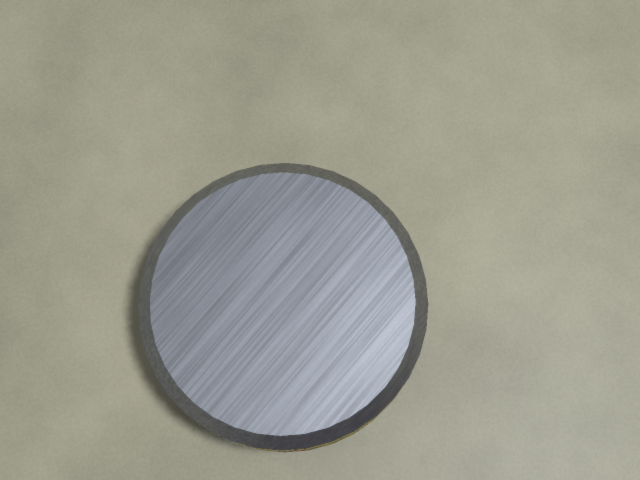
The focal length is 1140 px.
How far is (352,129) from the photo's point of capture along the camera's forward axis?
0.38m

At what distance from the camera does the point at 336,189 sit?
33.5cm

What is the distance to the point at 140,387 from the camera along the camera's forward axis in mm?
359

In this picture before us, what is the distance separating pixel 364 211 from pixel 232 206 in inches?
1.53

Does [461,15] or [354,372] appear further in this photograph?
[461,15]

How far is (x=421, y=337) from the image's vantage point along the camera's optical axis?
33.0 centimetres

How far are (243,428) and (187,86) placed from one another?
0.398 ft

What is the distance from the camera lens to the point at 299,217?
334mm

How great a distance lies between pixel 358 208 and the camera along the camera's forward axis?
33.4 centimetres

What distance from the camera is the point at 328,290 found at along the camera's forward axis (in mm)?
329

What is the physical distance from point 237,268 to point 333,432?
0.180 ft

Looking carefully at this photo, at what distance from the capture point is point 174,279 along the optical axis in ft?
1.08

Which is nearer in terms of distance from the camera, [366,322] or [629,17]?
[366,322]

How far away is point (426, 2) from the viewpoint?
384 millimetres

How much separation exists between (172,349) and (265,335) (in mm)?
27

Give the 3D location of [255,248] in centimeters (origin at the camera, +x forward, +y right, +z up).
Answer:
(33.2, -1.9, -0.2)

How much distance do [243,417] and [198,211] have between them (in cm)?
6.2

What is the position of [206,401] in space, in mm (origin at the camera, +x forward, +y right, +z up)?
(323, -32, -46)

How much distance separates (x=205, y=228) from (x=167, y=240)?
0.01 metres

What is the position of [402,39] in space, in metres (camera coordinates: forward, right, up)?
(0.382, 0.028, 0.067)
